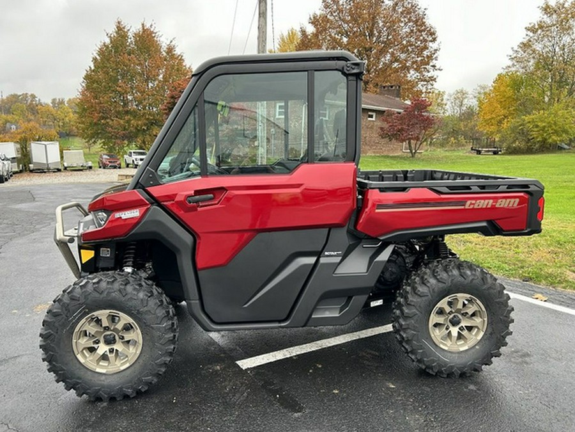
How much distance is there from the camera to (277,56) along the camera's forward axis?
8.85 ft

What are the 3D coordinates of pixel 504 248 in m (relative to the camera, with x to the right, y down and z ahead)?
(3.48, 0.52, 6.72)

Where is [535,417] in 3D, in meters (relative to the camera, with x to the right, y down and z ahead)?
(1.55, 1.25, 2.61)

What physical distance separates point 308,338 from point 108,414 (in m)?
1.71

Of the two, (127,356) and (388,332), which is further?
(388,332)

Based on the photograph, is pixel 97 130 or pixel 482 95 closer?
pixel 97 130

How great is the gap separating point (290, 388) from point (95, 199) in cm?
195

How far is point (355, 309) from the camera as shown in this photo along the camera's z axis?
300cm

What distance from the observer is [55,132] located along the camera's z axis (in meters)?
33.8

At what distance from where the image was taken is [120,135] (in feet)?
97.1

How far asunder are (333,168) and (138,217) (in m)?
1.32

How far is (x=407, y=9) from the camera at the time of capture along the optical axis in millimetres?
40719

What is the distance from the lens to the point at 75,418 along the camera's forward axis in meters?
2.65

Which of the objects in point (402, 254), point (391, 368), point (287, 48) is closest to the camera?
point (391, 368)

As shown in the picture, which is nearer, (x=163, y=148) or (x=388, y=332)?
(x=163, y=148)

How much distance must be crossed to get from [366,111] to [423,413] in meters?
30.4

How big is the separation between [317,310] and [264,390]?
666 millimetres

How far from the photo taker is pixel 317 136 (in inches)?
110

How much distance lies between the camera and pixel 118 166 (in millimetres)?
33812

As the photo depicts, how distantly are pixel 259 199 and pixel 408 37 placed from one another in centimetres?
4329

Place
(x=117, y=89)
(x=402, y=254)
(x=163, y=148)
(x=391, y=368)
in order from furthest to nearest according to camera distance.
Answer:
(x=117, y=89) > (x=402, y=254) > (x=391, y=368) > (x=163, y=148)

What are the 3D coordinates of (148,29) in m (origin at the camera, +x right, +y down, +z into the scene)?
(-10.09, -13.50, 30.47)

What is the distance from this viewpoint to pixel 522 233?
3.10 metres
